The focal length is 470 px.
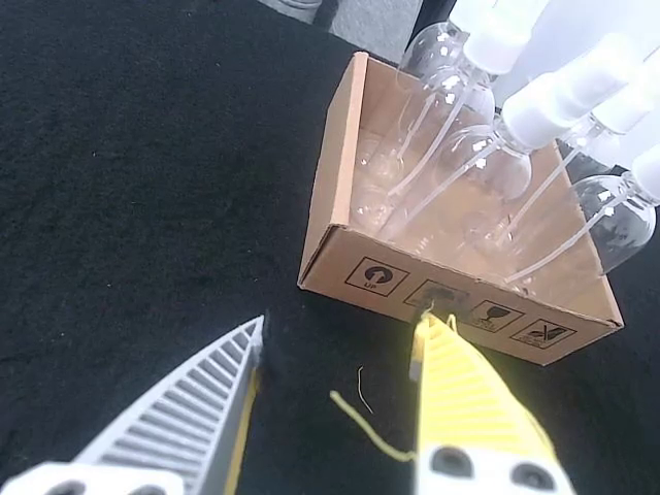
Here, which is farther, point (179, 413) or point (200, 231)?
point (200, 231)

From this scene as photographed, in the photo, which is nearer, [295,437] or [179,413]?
[179,413]

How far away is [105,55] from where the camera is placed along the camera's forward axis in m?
0.278

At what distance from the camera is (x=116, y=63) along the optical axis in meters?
0.278

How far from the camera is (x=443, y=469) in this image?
0.078 metres

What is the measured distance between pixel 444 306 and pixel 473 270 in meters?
0.068

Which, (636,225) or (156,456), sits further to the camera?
(636,225)

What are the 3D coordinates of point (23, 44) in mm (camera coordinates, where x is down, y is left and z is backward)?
(-109, 164, -260)

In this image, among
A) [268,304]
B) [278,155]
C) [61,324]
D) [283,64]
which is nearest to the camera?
[61,324]

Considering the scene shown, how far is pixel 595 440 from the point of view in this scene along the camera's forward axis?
246mm

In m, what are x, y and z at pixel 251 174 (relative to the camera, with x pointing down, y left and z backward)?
(-0.038, 0.038, -0.265)

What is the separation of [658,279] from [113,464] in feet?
1.340

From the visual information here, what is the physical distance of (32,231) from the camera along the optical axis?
0.200 metres

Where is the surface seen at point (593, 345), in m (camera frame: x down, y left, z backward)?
(0.064, -0.169, -0.289)

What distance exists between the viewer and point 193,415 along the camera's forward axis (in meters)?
0.090

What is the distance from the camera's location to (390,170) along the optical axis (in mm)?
302

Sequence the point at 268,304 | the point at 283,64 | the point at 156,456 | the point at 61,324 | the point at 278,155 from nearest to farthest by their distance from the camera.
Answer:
the point at 156,456
the point at 61,324
the point at 268,304
the point at 278,155
the point at 283,64

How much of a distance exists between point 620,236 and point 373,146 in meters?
0.153

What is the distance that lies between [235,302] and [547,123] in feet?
0.478

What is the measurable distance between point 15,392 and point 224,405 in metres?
0.113

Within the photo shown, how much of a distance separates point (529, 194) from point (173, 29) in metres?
0.261

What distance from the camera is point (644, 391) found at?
0.927 ft

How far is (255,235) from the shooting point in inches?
9.48
